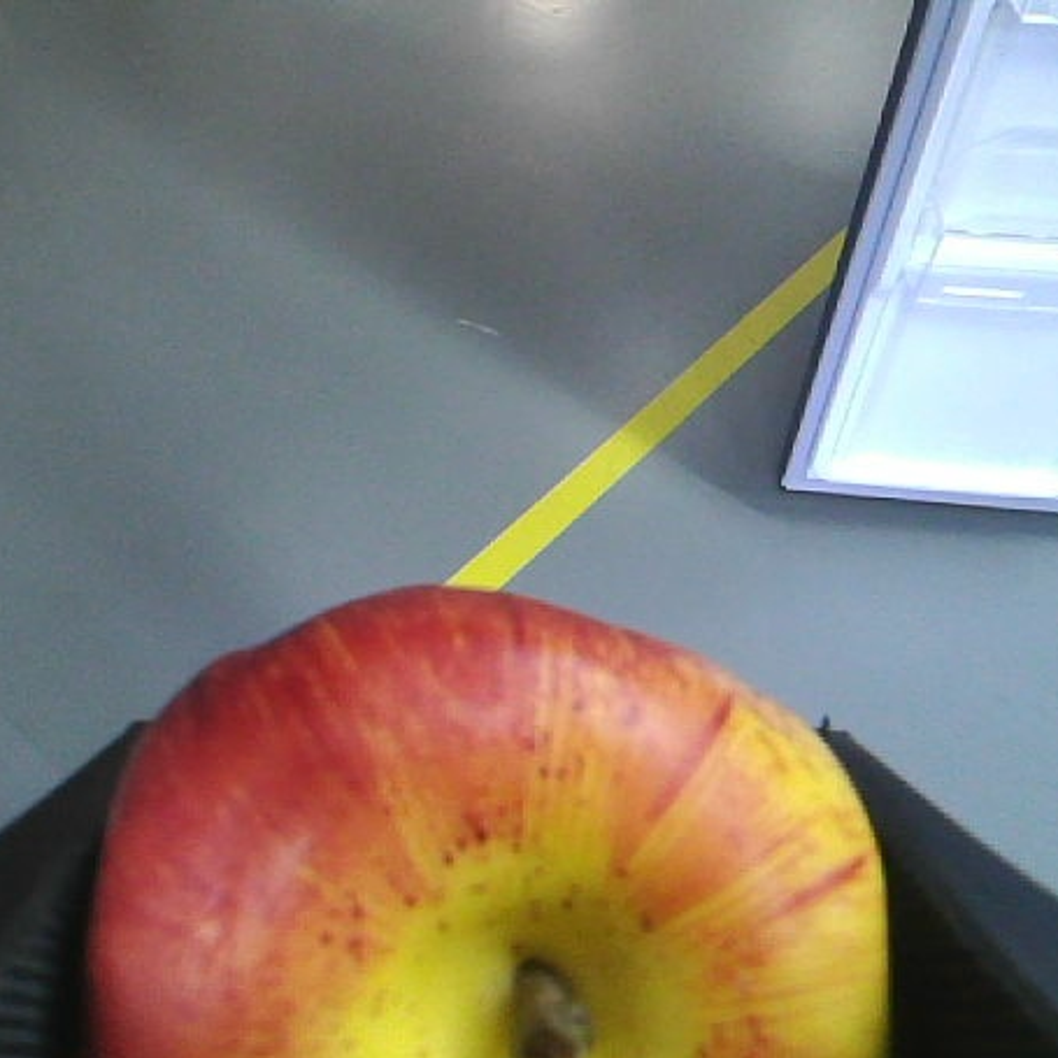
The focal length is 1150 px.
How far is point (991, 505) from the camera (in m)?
1.40
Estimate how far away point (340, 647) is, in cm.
9.5
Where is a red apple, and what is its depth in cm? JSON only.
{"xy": [459, 849], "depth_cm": 9.0}
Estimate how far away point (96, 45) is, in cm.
223.8
